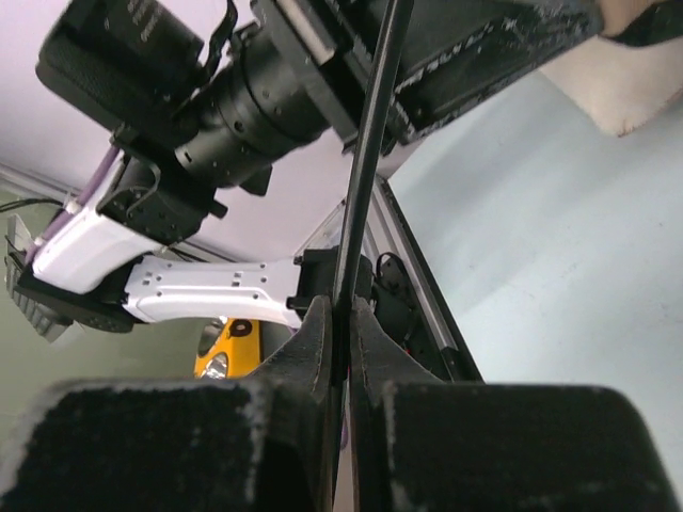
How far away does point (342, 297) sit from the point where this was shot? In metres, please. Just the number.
0.122
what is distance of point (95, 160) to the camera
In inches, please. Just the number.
24.4
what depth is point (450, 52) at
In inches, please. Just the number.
6.7
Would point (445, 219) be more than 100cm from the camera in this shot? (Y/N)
N.
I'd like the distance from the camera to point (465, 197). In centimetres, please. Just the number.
50.7
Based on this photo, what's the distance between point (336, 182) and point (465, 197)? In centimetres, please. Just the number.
27.6
